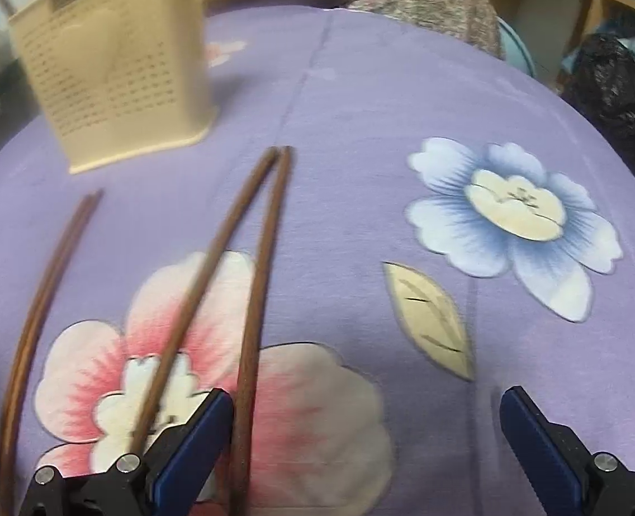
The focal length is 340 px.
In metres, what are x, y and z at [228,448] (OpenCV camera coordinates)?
(-0.034, 0.065, 0.105)

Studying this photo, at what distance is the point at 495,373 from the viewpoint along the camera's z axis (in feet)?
0.38

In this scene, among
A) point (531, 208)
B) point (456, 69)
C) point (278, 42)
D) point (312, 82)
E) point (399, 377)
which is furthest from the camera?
point (278, 42)

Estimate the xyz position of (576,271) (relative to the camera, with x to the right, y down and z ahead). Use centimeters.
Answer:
(13.4, 0.4, 14.2)

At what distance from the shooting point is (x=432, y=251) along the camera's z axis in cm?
15.6

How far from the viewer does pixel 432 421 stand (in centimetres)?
10.6

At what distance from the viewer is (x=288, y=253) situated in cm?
15.9

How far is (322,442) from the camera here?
105mm

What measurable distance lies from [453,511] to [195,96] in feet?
0.88

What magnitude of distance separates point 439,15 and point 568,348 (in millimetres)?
788

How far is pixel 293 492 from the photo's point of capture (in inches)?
3.71

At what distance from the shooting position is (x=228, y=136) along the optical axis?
0.758ft

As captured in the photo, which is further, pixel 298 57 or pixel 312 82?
pixel 298 57

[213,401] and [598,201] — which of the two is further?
[598,201]

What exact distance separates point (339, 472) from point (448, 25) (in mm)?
852

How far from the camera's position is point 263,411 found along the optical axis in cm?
11.3

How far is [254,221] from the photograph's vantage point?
0.17 m

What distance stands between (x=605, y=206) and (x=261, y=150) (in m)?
0.24

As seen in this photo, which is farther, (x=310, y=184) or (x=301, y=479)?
(x=310, y=184)

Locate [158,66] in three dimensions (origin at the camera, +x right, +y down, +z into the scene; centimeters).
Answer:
(-10.6, -12.4, 18.0)

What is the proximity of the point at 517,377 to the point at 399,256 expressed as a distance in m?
0.07

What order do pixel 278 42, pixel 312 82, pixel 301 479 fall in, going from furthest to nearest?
pixel 278 42, pixel 312 82, pixel 301 479
